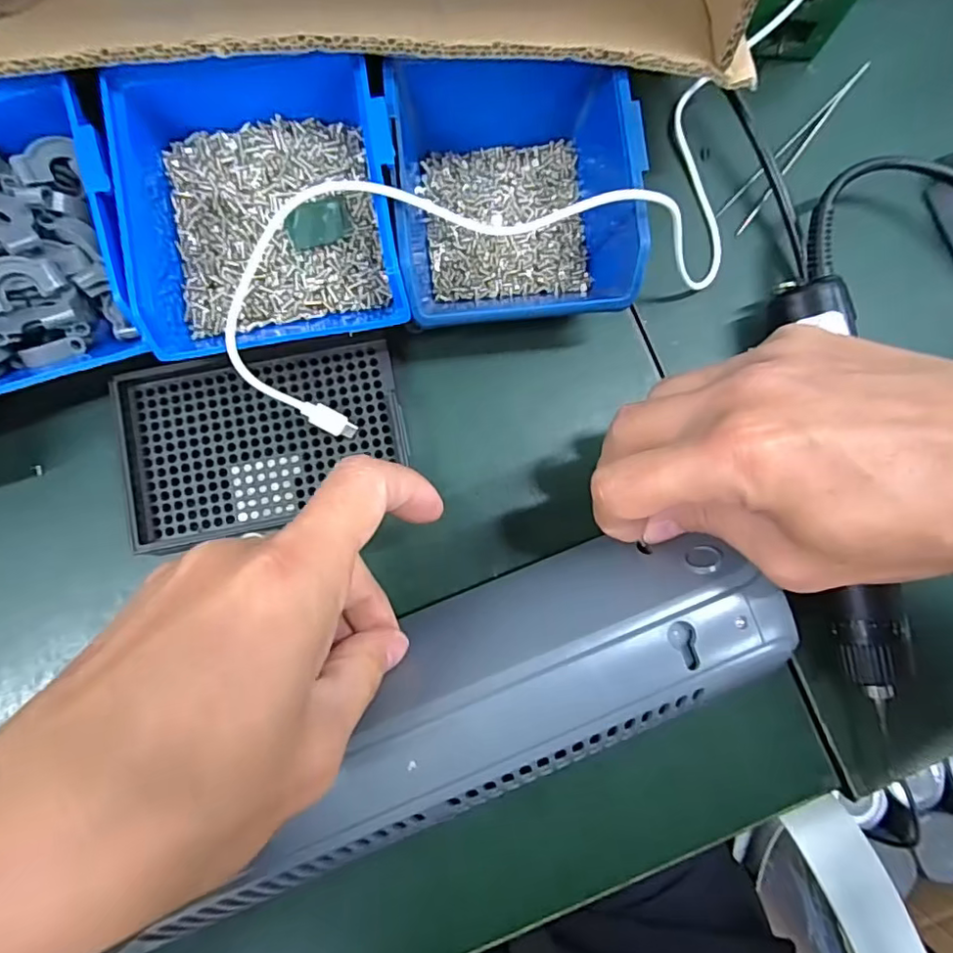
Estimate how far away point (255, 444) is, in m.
0.27
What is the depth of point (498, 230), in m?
0.26
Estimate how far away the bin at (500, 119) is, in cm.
28.4
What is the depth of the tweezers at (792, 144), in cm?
32.1
